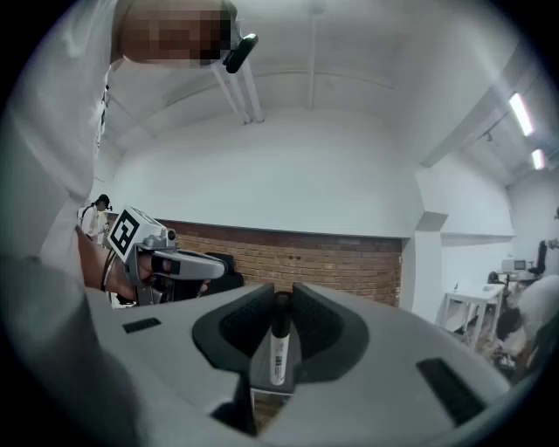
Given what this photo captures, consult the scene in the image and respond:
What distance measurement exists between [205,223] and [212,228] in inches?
5.26

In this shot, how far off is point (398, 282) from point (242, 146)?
2241 millimetres

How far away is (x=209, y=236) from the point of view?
4.326 feet

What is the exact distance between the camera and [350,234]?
40.59 inches

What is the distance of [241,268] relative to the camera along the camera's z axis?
1.201m

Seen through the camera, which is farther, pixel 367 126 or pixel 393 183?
pixel 367 126

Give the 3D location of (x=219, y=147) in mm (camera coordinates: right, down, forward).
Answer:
(-778, -901, 1440)

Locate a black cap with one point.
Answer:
(281, 324)

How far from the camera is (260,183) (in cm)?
123.6

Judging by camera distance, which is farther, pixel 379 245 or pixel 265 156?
pixel 265 156

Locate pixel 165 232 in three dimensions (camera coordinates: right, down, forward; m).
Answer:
(-0.215, 0.024, 0.196)

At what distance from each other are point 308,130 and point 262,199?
3.276ft

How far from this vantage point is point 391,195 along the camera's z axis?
3.481 feet

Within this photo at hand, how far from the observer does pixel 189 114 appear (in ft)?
5.232

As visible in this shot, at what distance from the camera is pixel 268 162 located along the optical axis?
1288 millimetres

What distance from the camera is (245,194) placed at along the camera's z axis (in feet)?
4.028

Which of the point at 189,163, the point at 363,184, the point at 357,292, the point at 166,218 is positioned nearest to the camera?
the point at 357,292

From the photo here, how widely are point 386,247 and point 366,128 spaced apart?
4.680 ft
